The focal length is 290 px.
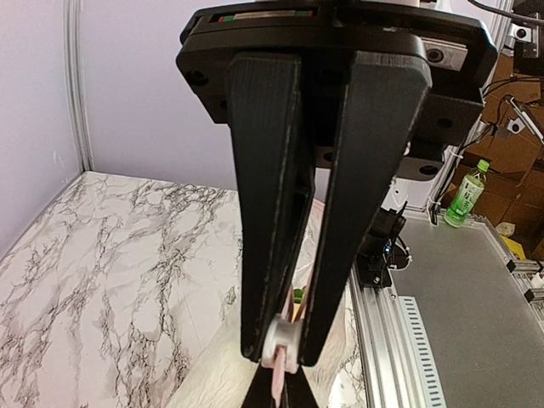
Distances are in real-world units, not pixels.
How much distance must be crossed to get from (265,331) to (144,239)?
53.2cm

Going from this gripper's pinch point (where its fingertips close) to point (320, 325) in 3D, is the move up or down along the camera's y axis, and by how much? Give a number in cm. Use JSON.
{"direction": "up", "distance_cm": 2.5}

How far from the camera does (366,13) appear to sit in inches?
2.58

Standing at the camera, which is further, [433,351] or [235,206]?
[235,206]

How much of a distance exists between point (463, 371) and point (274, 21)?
0.557m

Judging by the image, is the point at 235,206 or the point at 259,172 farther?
the point at 235,206

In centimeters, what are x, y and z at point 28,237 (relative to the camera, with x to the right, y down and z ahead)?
(-54.2, 6.1, 46.0)

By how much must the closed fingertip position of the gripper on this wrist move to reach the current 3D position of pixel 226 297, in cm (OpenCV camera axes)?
(-8.5, 9.2, 36.5)

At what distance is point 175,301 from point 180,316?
0.031m

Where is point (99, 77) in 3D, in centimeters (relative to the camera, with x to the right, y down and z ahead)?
(-45.3, -33.5, 58.1)

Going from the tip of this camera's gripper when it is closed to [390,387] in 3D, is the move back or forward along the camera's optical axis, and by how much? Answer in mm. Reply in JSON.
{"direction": "forward", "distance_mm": 260}

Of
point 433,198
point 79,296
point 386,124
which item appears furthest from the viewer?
point 433,198

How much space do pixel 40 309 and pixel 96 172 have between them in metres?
0.448

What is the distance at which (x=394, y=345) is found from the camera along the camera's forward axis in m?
0.416

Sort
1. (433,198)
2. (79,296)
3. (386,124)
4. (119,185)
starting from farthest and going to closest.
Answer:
(433,198), (119,185), (79,296), (386,124)

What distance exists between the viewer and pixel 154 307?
1.361 feet

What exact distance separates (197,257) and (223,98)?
0.468 metres

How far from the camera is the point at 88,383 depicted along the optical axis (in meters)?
0.286

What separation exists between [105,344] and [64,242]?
26.3 centimetres

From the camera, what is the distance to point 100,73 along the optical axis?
0.574 meters

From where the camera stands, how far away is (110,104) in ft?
2.045

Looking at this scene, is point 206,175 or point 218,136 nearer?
point 218,136

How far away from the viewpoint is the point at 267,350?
7.0cm

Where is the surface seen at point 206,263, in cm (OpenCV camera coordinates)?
(-13.1, 9.8, 51.0)

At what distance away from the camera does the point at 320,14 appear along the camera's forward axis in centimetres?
6.6

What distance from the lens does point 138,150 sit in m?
0.698

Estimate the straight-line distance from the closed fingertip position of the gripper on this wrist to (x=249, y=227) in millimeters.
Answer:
57
